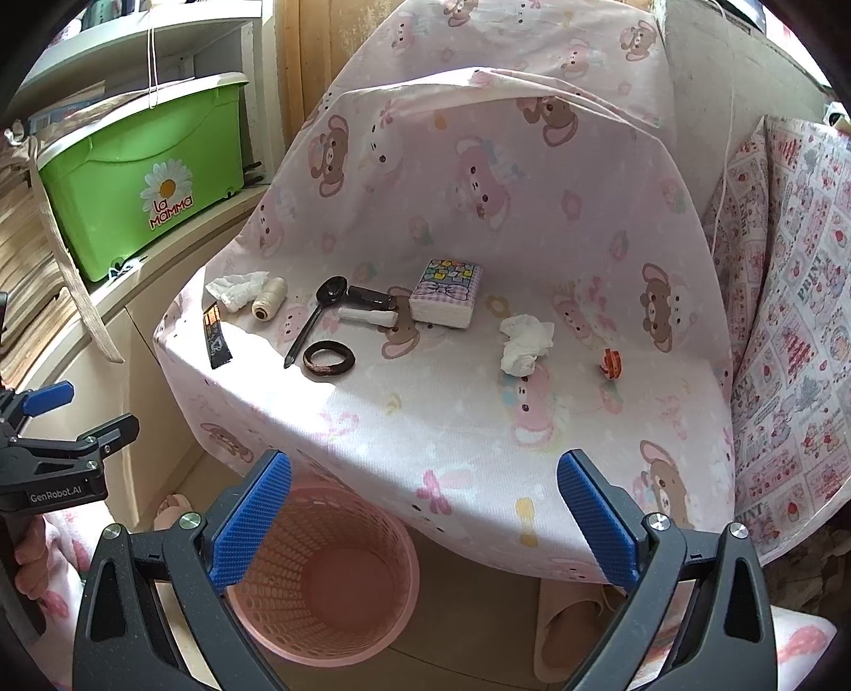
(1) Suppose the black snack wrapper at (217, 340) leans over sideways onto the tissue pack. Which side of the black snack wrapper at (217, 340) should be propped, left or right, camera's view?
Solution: right
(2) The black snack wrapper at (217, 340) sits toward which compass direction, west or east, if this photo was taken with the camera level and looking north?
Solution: west
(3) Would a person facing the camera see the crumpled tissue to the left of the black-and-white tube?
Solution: no
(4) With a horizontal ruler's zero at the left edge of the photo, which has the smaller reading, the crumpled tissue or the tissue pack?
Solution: the crumpled tissue
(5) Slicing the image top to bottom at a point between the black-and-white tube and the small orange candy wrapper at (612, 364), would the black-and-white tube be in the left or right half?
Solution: left
